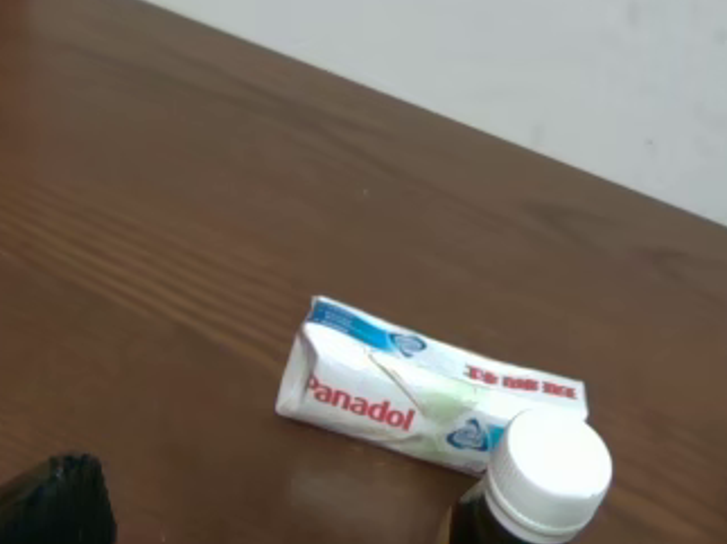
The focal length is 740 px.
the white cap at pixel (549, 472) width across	2.8 centimeters.
